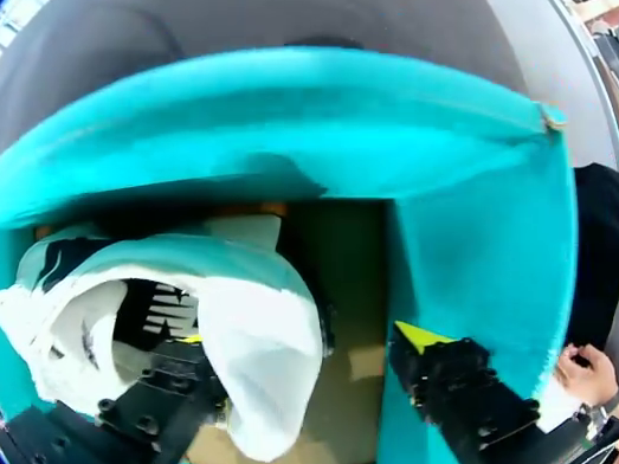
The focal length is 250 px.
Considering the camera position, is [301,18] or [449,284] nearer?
[449,284]

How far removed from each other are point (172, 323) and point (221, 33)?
0.23 meters

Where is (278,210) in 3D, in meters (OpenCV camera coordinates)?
(-0.020, -0.014, 0.165)

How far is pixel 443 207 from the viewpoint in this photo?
0.10 m

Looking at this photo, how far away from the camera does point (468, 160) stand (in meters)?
0.06

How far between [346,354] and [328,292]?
0.05m

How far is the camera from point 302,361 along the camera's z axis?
6.9 cm

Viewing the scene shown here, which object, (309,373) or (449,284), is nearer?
(309,373)

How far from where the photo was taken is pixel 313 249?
0.553 ft

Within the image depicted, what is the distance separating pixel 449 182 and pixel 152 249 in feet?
0.39

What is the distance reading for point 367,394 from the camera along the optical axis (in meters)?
0.18

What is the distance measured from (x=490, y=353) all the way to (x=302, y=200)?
132 mm

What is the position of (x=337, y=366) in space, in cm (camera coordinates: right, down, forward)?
(2.1, 10.5, 17.5)

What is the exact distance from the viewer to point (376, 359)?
17.7 cm

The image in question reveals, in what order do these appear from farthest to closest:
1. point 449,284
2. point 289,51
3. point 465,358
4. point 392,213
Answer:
point 392,213
point 449,284
point 465,358
point 289,51

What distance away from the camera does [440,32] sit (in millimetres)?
174

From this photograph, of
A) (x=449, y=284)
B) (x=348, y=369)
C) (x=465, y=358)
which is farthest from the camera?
(x=348, y=369)

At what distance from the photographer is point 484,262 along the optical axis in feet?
0.24

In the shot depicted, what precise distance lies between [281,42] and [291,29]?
1.9cm

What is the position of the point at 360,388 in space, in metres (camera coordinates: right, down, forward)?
(0.041, 0.131, 0.177)

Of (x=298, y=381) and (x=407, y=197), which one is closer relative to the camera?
(x=298, y=381)

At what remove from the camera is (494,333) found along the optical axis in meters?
0.06

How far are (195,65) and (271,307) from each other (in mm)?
63
